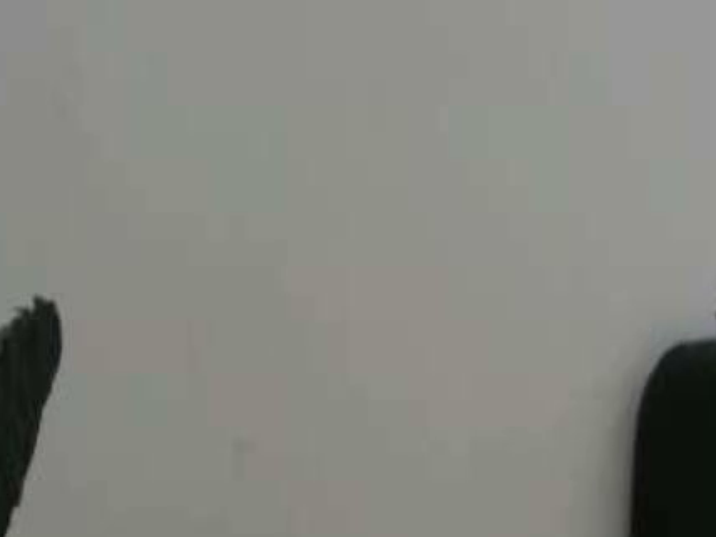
**What is the depth value of pixel 579,144? Answer in inches. Tell me briefly.**
Estimated at 41.3 inches.

**Estimate depth: pixel 101,506. Answer in inches. Tell me briefly.**
About 37.8 inches from the camera.

**If you measured straight from pixel 400,219 to pixel 236,74 with a ruler, what would you get? Answer in inches. Answer in a sentence.**
My estimate is 9.5 inches.

**What's the distance to pixel 400,219 from the camera position? Answer in inches. Answer in a sentence.**
The camera is 40.2 inches from pixel 400,219.

**depth from camera for pixel 216,164
Answer in inches. Tell me briefly.**
Approximately 39.4 inches.

